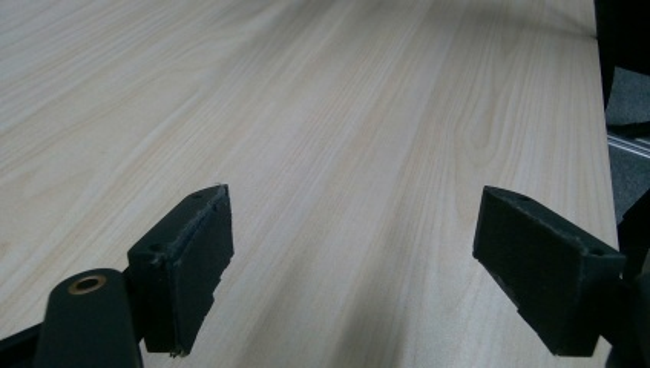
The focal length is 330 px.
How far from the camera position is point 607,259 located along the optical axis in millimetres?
62

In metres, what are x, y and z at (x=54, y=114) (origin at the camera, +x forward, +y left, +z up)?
(0.174, 0.143, 0.037)

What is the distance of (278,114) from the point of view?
188 millimetres

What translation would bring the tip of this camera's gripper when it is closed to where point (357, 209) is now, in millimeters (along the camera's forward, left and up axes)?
(42, -6, -4)

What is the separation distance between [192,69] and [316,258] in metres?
0.143

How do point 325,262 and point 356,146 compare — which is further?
point 356,146

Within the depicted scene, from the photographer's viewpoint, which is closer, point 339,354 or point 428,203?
point 339,354

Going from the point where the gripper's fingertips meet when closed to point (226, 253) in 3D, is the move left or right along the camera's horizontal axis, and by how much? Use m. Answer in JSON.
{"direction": "left", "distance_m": 0.037}

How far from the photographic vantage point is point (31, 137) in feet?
0.539

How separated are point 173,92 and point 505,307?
0.199m

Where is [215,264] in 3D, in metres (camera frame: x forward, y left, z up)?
(0.083, 0.027, -0.020)

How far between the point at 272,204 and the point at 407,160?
75 millimetres

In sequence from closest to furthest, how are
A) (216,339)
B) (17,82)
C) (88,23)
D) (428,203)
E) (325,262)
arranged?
(216,339) < (325,262) < (428,203) < (17,82) < (88,23)

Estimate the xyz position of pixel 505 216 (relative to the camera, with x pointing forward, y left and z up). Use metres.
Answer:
(0.085, -0.046, -0.008)

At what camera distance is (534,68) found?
0.236 m

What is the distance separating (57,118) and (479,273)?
0.221 metres

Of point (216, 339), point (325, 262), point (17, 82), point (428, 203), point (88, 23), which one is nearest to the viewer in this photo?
point (216, 339)

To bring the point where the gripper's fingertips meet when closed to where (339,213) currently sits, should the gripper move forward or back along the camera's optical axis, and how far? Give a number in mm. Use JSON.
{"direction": "forward", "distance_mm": 40}

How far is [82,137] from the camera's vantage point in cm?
16.7

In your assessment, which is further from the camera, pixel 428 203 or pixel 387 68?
pixel 387 68

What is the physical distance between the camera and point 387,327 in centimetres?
12.7

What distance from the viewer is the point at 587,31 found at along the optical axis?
10.77 inches

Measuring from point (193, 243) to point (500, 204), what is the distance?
76 mm

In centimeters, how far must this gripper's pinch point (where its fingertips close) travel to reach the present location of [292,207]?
4.7

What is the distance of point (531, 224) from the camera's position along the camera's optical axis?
0.076 m

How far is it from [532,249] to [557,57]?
0.239 metres

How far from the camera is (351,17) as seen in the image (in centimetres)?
25.5
